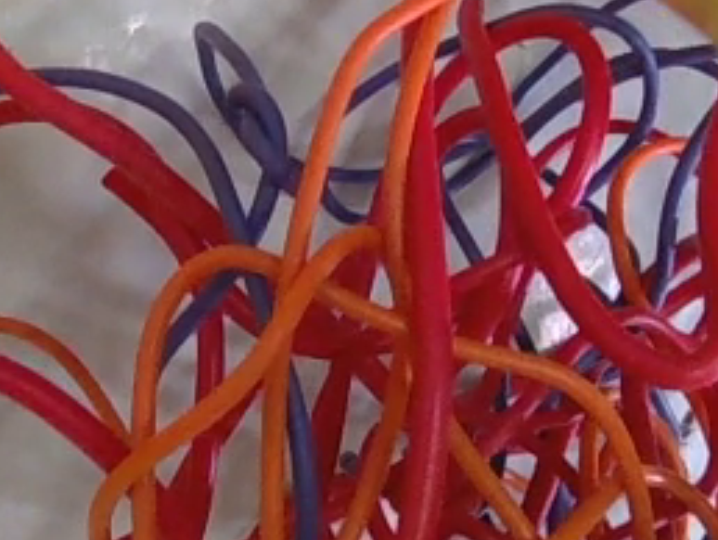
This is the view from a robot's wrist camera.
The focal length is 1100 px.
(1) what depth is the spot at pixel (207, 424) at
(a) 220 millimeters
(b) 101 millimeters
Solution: b
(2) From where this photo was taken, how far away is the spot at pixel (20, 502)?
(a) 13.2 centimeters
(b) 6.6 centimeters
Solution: a
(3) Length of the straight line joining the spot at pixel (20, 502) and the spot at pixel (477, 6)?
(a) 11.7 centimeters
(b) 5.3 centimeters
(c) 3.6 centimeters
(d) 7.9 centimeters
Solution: d
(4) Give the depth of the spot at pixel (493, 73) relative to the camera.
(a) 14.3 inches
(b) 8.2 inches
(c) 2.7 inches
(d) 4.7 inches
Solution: d
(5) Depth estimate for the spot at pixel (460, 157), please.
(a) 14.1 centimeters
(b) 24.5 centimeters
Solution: a
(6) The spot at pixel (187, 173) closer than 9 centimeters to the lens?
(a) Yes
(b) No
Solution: b
